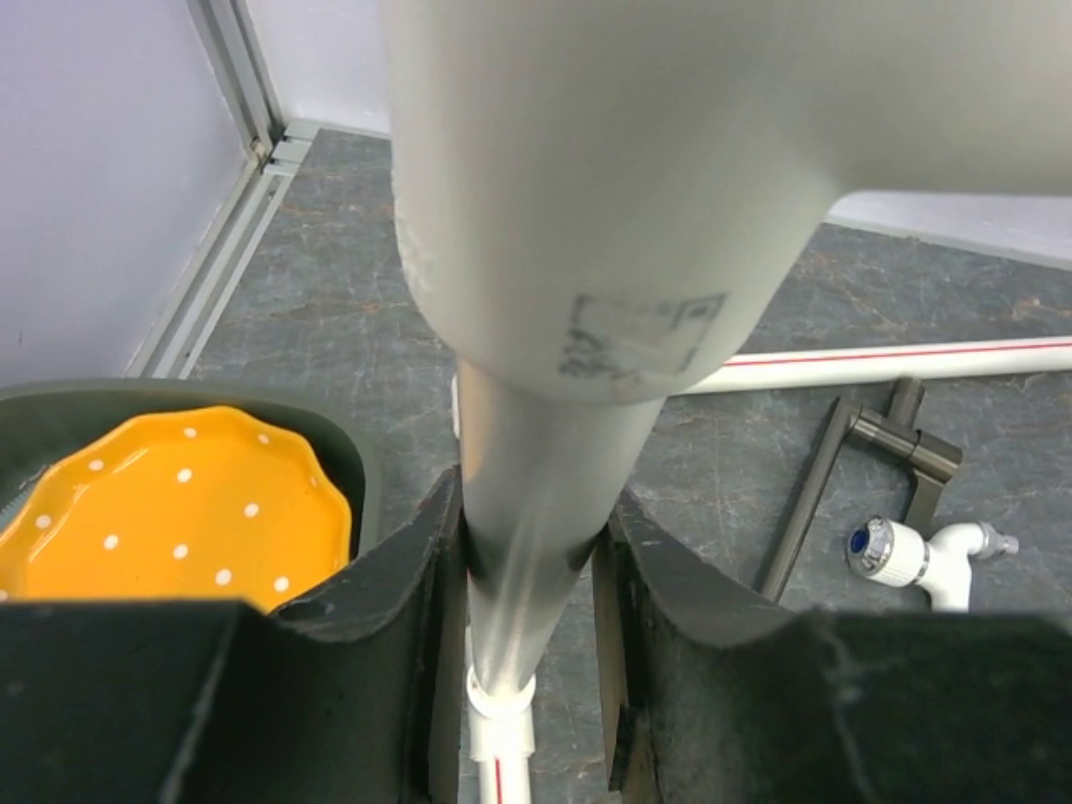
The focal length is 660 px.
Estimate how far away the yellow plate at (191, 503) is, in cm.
36.4
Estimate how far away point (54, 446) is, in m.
0.382
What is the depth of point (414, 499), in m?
0.412
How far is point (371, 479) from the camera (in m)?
0.350
